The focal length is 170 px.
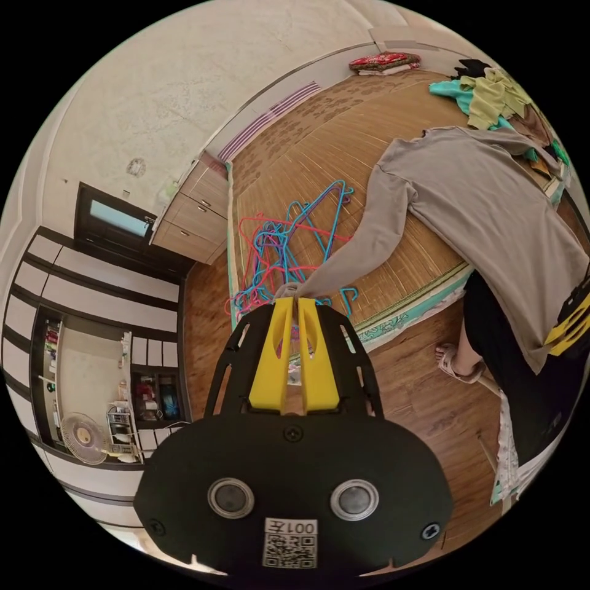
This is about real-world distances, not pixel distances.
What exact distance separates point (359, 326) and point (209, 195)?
5.665 ft

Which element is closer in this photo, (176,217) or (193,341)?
(176,217)

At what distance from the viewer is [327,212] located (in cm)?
47.7

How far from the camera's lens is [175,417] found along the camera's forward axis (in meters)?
1.64

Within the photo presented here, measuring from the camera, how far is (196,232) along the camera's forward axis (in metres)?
1.62

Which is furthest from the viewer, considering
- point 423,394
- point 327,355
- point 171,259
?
point 171,259

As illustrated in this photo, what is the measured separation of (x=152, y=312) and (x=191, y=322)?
2.046 ft

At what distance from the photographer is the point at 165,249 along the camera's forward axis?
212.0 cm

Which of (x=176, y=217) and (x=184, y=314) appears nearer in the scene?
(x=176, y=217)

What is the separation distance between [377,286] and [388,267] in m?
0.05

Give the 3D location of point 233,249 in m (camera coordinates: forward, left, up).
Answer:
(0.754, 0.307, 0.228)

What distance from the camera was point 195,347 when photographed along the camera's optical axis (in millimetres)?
1991

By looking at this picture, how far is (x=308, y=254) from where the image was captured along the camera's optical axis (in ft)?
1.57

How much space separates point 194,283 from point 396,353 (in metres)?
2.77

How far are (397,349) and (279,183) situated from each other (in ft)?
3.14

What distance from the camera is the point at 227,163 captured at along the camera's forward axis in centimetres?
135.7

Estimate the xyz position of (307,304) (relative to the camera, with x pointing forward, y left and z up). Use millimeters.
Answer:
(113, -6, -4)

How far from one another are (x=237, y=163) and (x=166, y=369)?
257.8cm

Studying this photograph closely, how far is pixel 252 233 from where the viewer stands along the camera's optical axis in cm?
68.6

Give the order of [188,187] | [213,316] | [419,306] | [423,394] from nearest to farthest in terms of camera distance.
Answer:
1. [419,306]
2. [423,394]
3. [188,187]
4. [213,316]

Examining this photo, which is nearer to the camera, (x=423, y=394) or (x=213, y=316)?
(x=423, y=394)

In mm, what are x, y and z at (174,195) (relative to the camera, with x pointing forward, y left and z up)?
(1172, 1138, 938)

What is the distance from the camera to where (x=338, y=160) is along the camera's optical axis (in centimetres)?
50.8
